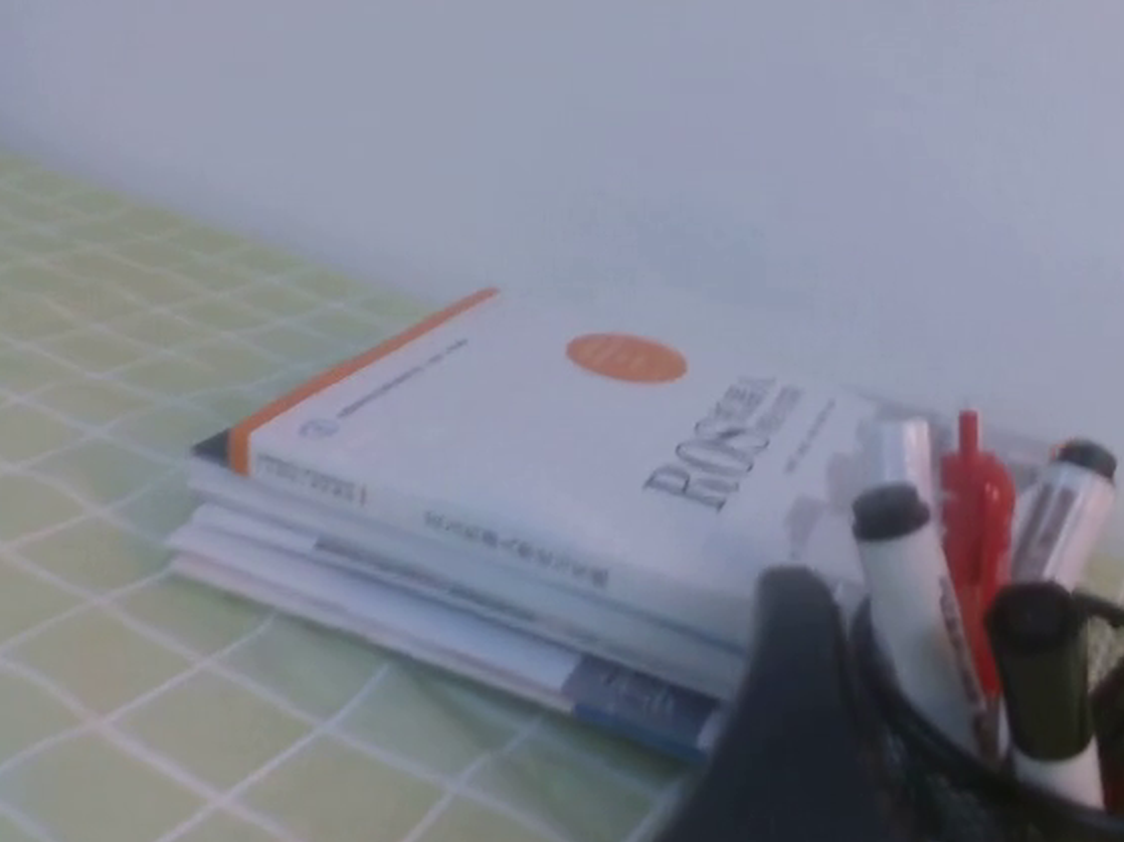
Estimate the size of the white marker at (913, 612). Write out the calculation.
Actual size ≈ 4.9 cm
Edges: (887, 484), (937, 726)
Size in pixels = √((937 − 887)² + (726 − 484)²) = 247 px
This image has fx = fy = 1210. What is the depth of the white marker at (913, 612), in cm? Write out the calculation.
Depth = focal length × actual size ÷ size in pixels = 1210 × 4.9 ÷ 247 = 24.0 cm
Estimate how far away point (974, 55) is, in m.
0.507
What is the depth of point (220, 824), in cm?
31.9
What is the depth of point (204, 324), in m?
0.616
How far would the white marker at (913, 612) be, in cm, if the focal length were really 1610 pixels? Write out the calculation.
Depth = focal length × actual size ÷ size in pixels = 1610 × 4.9 ÷ 247 = 31.9 cm
